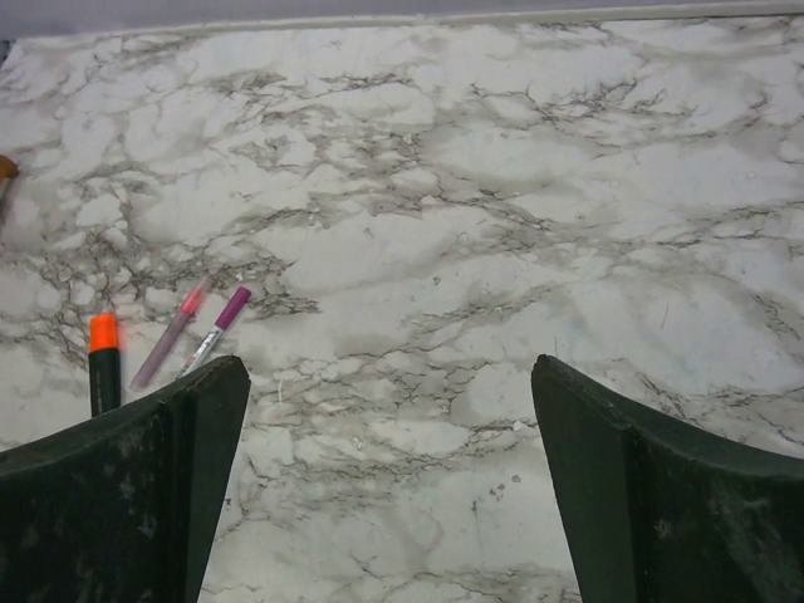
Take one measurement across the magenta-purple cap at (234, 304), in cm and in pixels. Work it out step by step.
Real size ≈ 4.2 cm
Endpoints: (220, 328), (246, 288)
Size in pixels = √((246 − 220)² + (328 − 288)²) = 48 px
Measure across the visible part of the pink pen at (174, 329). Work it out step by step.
Real size ≈ 11.7 cm
Endpoints: (135, 389), (208, 279)
Size in pixels = √((208 − 135)² + (389 − 279)²) = 132 px
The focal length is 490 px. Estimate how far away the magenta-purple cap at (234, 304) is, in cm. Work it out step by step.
Distance from the camera = focal length × real size / size in pixels = 490 × 4.2 / 48 = 42.9 cm
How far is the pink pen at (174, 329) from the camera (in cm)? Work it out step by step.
Distance from the camera = focal length × real size / size in pixels = 490 × 11.7 / 132 = 43.4 cm
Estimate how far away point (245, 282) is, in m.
0.455
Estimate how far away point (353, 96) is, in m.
0.505
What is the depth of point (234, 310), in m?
0.443
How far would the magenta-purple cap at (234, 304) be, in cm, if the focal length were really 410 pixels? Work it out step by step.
Distance from the camera = focal length × real size / size in pixels = 410 × 4.2 / 48 = 35.9 cm
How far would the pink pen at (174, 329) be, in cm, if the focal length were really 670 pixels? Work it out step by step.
Distance from the camera = focal length × real size / size in pixels = 670 × 11.7 / 132 = 59.4 cm
